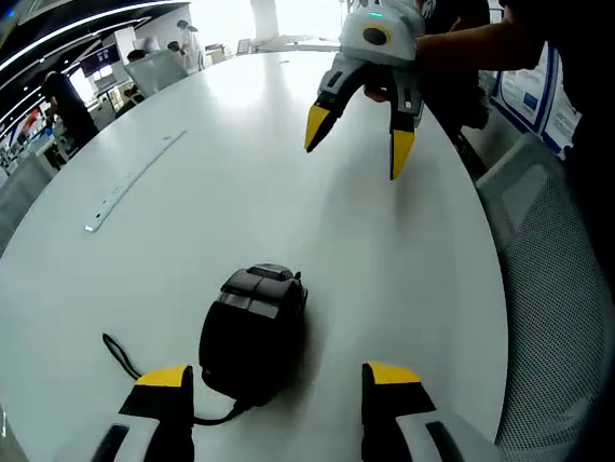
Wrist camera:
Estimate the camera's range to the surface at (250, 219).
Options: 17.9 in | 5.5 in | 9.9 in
9.9 in
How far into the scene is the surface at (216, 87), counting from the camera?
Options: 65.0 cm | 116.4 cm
65.0 cm
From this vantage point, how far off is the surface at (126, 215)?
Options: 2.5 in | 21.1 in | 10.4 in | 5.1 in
10.4 in
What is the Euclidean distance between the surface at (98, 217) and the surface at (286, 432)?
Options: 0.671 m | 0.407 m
0.407 m
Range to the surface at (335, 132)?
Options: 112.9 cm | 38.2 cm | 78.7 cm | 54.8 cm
38.2 cm
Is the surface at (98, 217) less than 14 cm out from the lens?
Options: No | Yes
No
